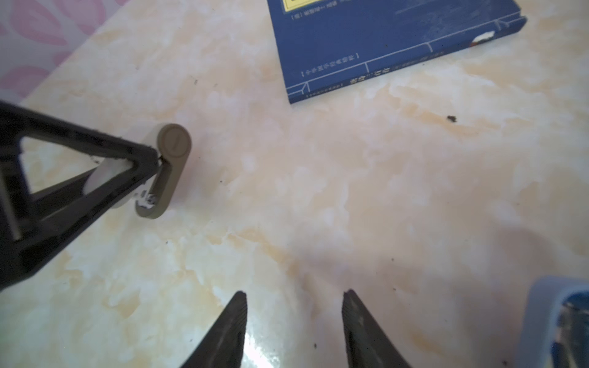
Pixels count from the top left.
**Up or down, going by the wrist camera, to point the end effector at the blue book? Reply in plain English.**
Camera frame says up.

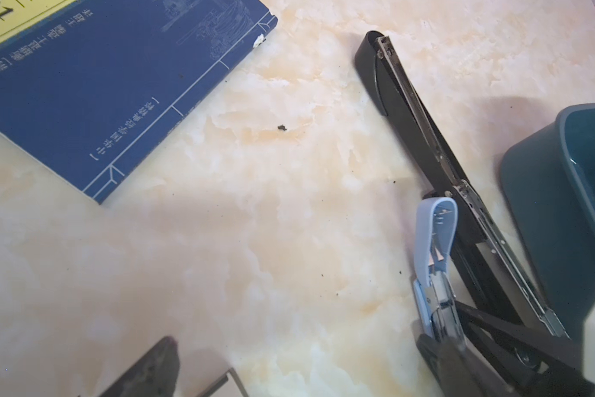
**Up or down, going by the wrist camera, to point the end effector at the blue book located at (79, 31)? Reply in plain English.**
Camera frame says up.

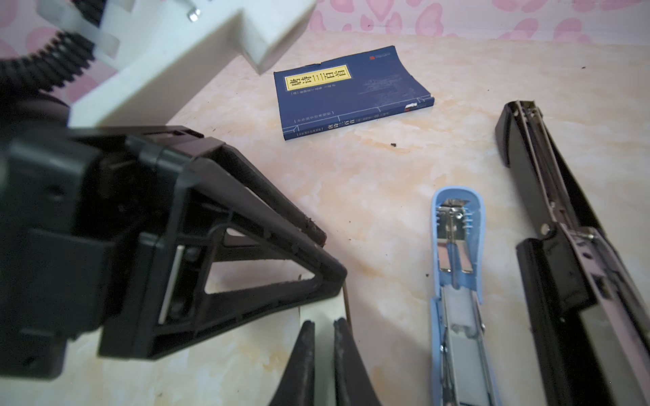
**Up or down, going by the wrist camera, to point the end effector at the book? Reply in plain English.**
Camera frame says up.

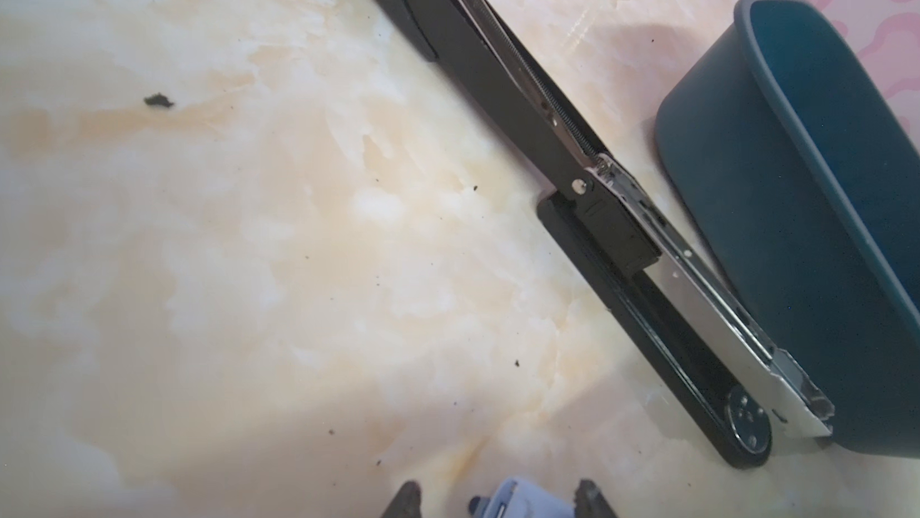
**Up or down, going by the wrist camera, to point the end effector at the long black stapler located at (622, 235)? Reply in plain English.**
Camera frame says up.

